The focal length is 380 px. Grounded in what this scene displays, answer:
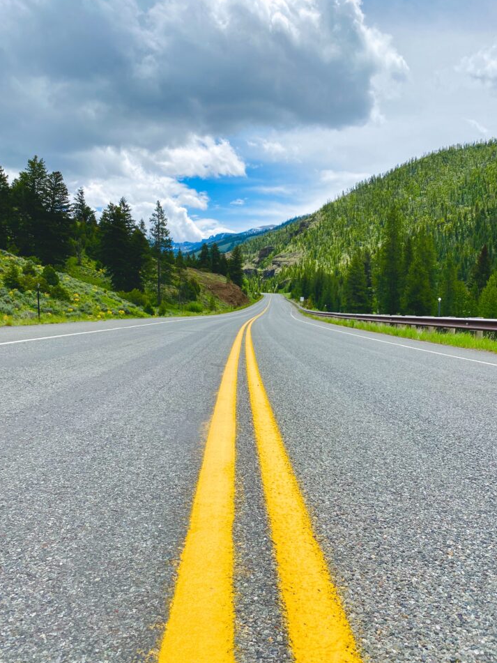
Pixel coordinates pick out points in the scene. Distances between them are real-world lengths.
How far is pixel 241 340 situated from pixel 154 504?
860 centimetres

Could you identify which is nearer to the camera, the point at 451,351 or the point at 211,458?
the point at 211,458

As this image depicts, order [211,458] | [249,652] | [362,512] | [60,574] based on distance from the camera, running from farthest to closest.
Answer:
[211,458] > [362,512] > [60,574] > [249,652]

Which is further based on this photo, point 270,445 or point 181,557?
point 270,445

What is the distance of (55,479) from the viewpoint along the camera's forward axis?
6.12ft

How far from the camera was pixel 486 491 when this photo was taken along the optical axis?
71.2 inches

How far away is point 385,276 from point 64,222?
44.4m

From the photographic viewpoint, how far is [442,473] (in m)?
2.01

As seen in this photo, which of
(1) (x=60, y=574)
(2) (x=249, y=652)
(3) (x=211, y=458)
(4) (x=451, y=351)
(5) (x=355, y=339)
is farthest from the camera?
(5) (x=355, y=339)

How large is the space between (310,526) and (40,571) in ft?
3.07

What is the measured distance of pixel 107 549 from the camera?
1.31 metres

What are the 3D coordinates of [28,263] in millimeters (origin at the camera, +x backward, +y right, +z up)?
(-22075, -12655, 3929)

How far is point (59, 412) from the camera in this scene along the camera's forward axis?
3.05 metres

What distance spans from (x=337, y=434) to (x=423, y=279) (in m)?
57.1

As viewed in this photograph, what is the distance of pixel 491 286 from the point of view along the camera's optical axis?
61154mm

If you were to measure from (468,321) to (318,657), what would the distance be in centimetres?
1311

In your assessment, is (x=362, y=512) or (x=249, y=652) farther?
(x=362, y=512)

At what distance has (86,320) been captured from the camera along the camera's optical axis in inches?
709

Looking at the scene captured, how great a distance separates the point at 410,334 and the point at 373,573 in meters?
13.8

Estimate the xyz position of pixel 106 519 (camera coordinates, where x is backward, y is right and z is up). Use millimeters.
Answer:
(-1516, -566, -751)

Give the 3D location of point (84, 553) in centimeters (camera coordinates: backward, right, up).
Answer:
(-128, -55, -75)

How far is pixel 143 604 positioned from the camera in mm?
1053

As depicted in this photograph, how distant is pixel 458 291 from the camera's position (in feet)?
219
